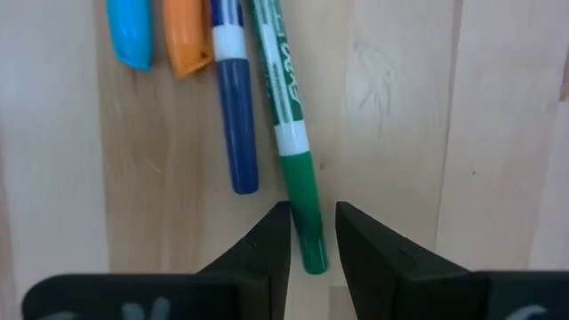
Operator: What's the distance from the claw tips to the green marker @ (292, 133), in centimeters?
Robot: 3.1 centimeters in a straight line.
